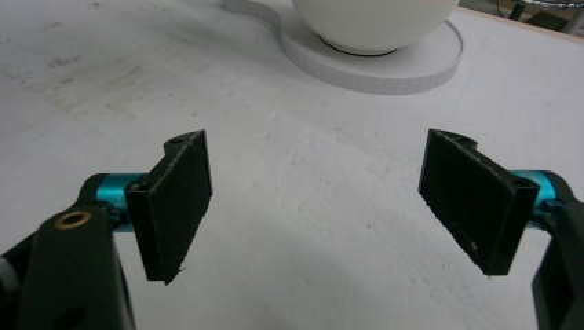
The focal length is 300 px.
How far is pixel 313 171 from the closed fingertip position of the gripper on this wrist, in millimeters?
69

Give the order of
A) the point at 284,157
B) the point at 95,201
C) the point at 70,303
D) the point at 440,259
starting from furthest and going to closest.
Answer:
the point at 284,157
the point at 440,259
the point at 95,201
the point at 70,303

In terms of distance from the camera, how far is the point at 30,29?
27.8cm

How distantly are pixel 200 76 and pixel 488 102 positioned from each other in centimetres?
22.9

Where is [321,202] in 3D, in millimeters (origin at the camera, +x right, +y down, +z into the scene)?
(17, 21, 167)

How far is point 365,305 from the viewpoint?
0.132 metres

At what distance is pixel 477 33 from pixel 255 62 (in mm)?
240

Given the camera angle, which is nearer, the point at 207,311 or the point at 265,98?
the point at 207,311

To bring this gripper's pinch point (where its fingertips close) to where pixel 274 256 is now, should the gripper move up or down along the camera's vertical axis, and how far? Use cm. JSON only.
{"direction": "down", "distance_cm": 3.8}

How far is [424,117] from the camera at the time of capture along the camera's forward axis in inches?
8.64

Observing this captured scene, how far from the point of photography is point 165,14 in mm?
308

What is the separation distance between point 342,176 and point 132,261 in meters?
0.117

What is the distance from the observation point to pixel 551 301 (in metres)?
0.066

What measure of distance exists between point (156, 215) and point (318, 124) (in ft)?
0.495

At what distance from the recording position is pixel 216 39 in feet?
0.911

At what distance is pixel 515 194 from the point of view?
0.238 feet

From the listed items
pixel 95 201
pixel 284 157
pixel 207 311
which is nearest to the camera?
pixel 95 201

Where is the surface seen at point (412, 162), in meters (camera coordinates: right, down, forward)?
(0.077, -0.001, 0.189)

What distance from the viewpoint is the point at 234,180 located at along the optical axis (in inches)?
6.84

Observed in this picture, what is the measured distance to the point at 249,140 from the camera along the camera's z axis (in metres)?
0.195

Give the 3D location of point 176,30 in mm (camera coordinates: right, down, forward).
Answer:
(-110, -128, 285)

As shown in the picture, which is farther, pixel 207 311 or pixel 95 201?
pixel 207 311

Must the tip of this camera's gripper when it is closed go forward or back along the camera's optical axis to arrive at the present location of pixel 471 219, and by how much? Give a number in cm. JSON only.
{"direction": "back", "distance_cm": 2.5}

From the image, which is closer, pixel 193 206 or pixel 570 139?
pixel 193 206

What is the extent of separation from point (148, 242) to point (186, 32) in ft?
0.866

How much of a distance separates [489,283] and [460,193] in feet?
0.262

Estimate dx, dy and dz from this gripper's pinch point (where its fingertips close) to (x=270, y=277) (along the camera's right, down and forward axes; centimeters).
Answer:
(-1.8, 4.6, 2.6)
